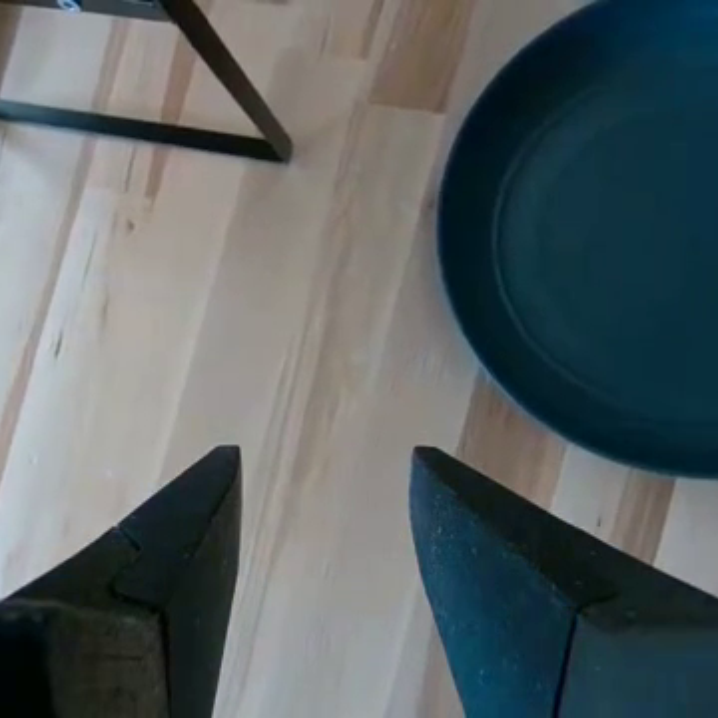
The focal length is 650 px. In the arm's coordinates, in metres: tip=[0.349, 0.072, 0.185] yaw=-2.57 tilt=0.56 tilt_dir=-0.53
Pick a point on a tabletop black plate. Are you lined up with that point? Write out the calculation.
Tabletop black plate: pixel (691, 222)
Going straight down, the gripper lands at: (415, 463)
Offset right in the image ≈ 0.117 m
Offset up in the image ≈ 0.100 m
Image right, in the arm's axes = (cos(yaw), sin(yaw)) = (cos(-2.57), sin(-2.57)) = (-0.841, -0.541)
Image up, in the arm's axes = (-sin(yaw), cos(yaw)) = (0.541, -0.841)
Move = offset right × image right + offset up × image up = 0.117 × (-0.841, -0.541) + 0.100 × (0.541, -0.841) = (-0.044, -0.147) m
New position = tip + move = (0.349, 0.072) + (-0.044, -0.147) = (0.305, -0.075) m
Distance to move = √((-0.044)² + (-0.147)²) = 0.153 m
Lined up (within 0.02 m)? 0.153 ≥ 0.02, so no
